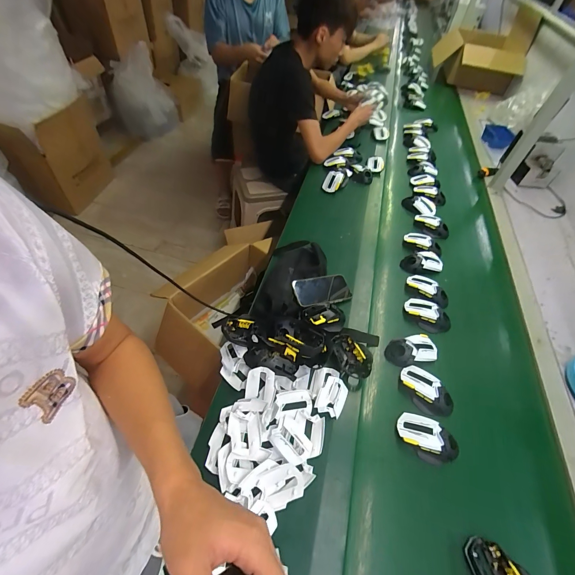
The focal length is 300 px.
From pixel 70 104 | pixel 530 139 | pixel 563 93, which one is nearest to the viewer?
pixel 563 93

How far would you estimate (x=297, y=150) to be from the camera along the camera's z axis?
4.630 feet

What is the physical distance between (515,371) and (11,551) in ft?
2.89

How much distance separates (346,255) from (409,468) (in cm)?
55.3

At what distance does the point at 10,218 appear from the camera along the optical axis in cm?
20.1

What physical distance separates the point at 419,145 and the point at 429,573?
4.378ft

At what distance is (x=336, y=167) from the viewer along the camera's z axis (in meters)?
1.12

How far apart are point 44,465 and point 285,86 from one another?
1.37m

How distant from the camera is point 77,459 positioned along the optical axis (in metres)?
0.27

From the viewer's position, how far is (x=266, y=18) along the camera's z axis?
159.9cm

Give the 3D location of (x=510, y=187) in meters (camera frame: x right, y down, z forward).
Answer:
(0.836, -0.374, 1.115)

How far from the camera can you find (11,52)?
1.30 meters

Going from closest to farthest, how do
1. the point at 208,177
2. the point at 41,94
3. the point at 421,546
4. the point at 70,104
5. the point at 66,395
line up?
the point at 66,395, the point at 421,546, the point at 41,94, the point at 70,104, the point at 208,177

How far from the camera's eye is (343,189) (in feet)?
3.60

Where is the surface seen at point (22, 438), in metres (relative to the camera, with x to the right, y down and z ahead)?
(-0.199, 0.113, 0.224)

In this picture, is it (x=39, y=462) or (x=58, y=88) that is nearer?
(x=39, y=462)

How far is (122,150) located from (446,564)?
2472mm

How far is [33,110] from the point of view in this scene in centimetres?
140.9

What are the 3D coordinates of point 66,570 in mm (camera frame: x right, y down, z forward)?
(-208, 267, 280)

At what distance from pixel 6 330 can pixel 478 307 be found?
3.015 ft

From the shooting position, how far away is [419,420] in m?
0.59

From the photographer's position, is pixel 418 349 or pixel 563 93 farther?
pixel 563 93
